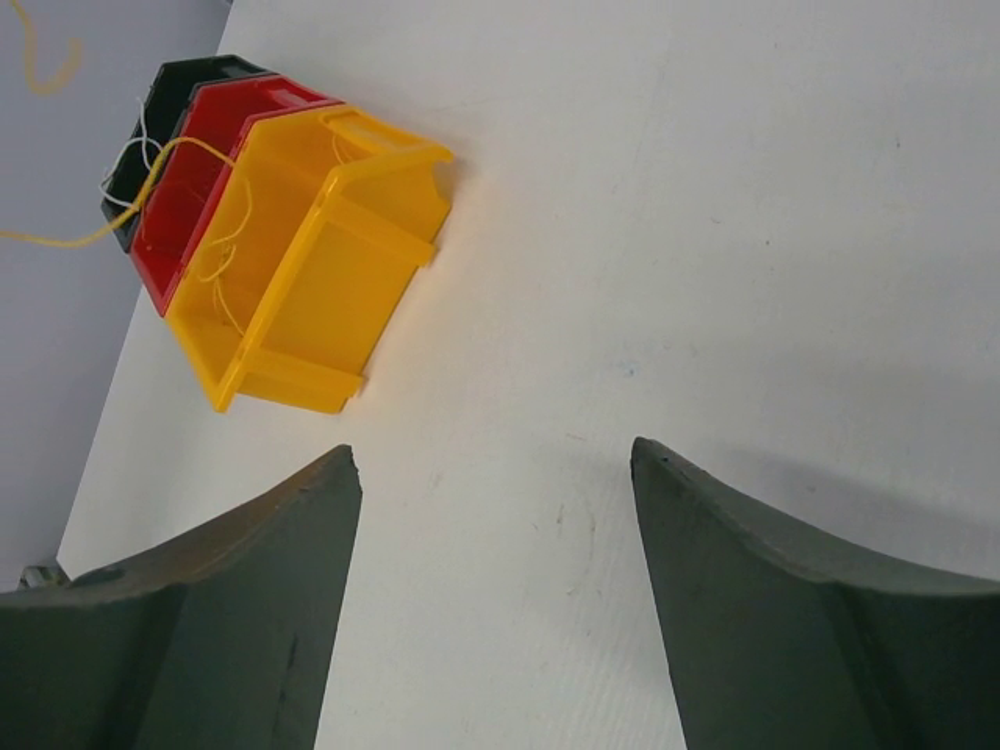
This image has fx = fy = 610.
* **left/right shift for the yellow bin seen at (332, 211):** left 8.2 centimeters
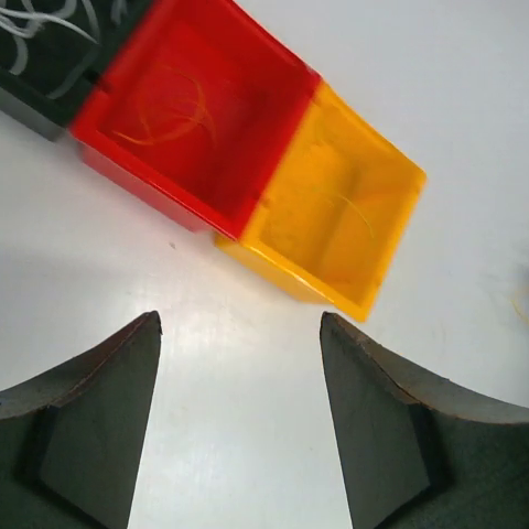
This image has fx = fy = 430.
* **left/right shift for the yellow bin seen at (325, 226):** right 7.7 centimeters
